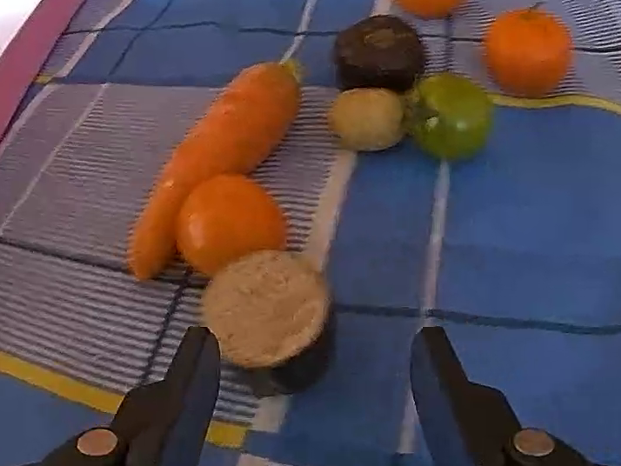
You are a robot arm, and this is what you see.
<question>is the green tomato near (451, 116) thinner than 5 cm across
(Y/N)</question>
<answer>Y</answer>
<question>is the small yellowish fruit near (367, 118) thinner than 7.3 cm across
(Y/N)</question>
<answer>Y</answer>
<question>Estimate the true distance between the green tomato near (451, 116) and the carrot near (221, 160). Answer in a sentence.</question>
<answer>The estimated distance from the carrot near (221, 160) to the green tomato near (451, 116) is 8.0 cm.</answer>
